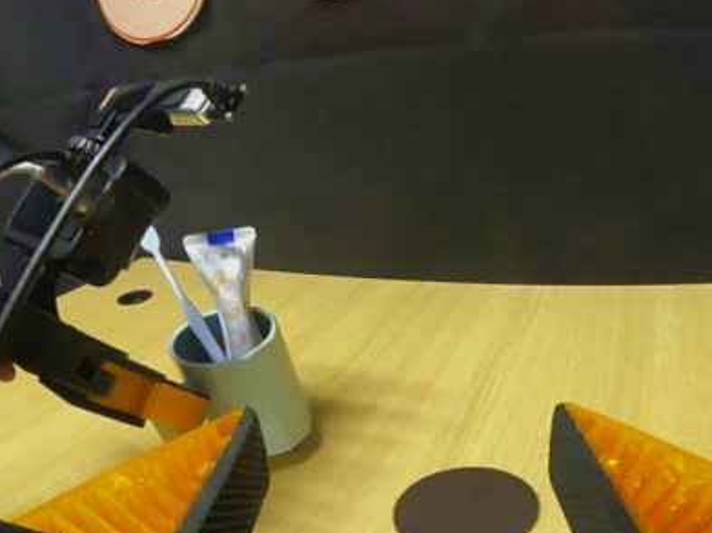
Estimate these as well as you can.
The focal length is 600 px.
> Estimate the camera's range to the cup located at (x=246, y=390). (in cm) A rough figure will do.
35 centimeters.
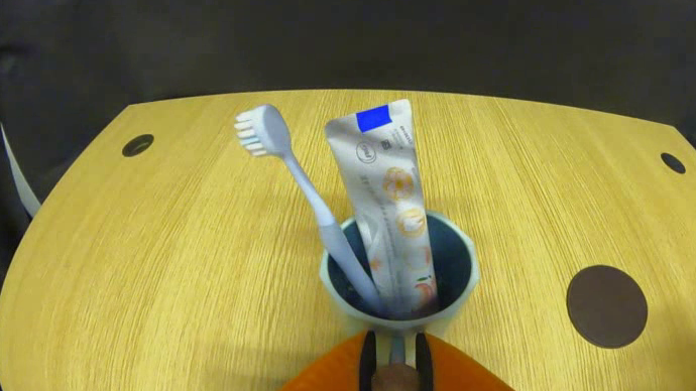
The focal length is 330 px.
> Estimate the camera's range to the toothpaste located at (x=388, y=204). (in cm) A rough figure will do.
14 centimeters.
